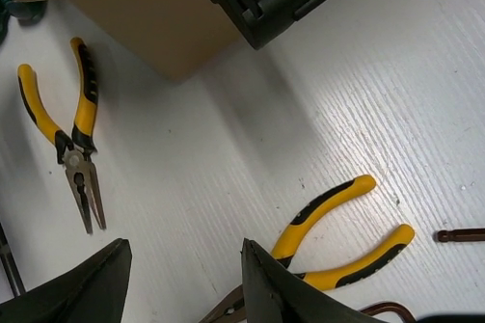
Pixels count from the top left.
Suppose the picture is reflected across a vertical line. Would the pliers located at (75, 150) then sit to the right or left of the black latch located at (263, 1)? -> right
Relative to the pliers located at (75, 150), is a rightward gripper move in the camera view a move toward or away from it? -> away from
